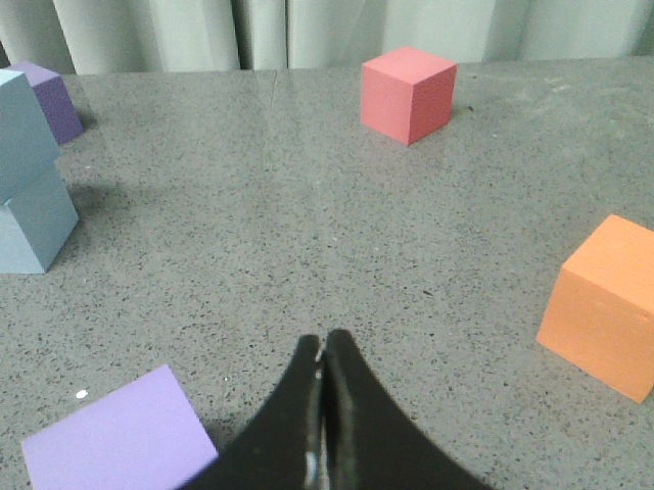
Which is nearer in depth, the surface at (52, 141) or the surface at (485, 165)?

the surface at (52, 141)

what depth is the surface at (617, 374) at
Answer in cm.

approx. 26.5 cm

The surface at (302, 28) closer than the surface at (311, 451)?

no

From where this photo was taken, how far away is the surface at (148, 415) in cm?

approx. 20.5 cm

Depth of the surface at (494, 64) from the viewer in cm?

approx. 59.2 cm

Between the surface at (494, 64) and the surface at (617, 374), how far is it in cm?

approx. 42.7 cm

